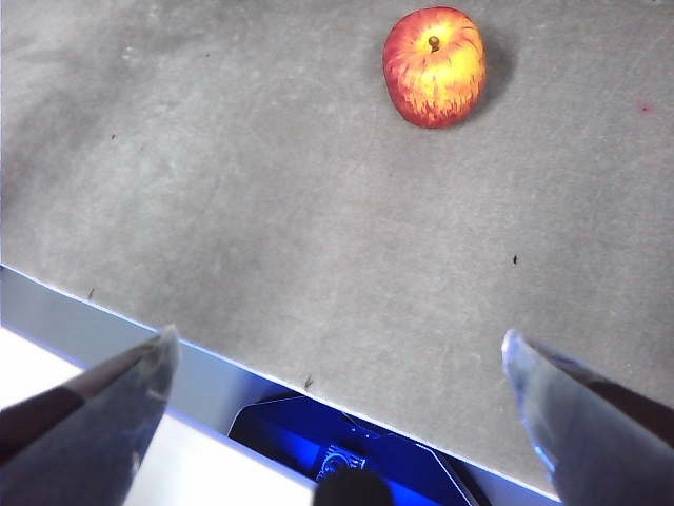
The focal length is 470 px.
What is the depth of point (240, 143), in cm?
41.6
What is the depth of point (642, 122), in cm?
31.4
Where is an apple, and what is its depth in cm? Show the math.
Pixel: (434, 50)
Opposite edges: (385, 79), (484, 55)
Apparent size = √((484 − 385)² + (79 − 55)²) = 102 px
True size ≈ 6.6 cm
Depth = focal length × true size ÷ apparent size = 470 × 6.6 ÷ 102 = 30.4 cm
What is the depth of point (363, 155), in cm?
37.4
